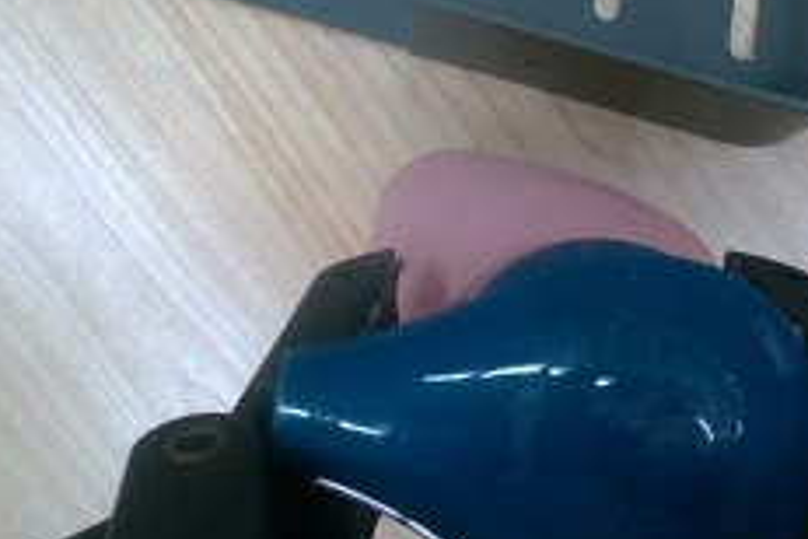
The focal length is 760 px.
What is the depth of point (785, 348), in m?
0.08
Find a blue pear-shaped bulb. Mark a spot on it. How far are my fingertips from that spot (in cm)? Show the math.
Where the fingertips would meet: pixel (541, 323), depth ≈ 11.2 cm
Blue pear-shaped bulb: pixel (571, 425), depth ≈ 7.4 cm
Forward = object depth - fingertip depth = 7.4 - 11.2 = -3.8 cm
Right of the fingertips ≈ 0.0 cm
Down from the fingertips ≈ 0.8 cm
Straight-line distance = sqrt(forward^2 + right^2 + down^2) = sqrt((-3.8)^2 + 0.0^2 + 0.8^2) = 3.9 cm
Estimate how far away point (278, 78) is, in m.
0.21
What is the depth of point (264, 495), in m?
0.07
